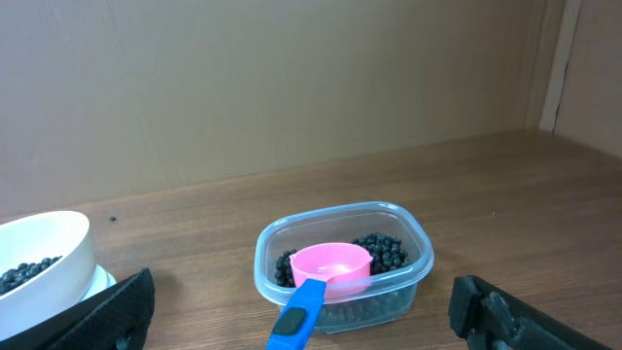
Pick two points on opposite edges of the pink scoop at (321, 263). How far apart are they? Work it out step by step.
Physical span ≈ 7.5 cm
Endpoints: (291, 267), (372, 257)
Span in the image = √((372 - 291)² + (267 - 257)²) = 82 px
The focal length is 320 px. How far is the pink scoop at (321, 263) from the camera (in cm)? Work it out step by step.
Depth = focal length × physical span / span in the image = 320 × 7.5 / 82 = 29.3 cm
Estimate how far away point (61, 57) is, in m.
0.523
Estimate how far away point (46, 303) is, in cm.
28.0
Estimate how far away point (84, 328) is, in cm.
6.7
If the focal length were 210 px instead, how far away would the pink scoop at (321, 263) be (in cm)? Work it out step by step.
Depth = focal length × physical span / span in the image = 210 × 7.5 / 82 = 19.2 cm
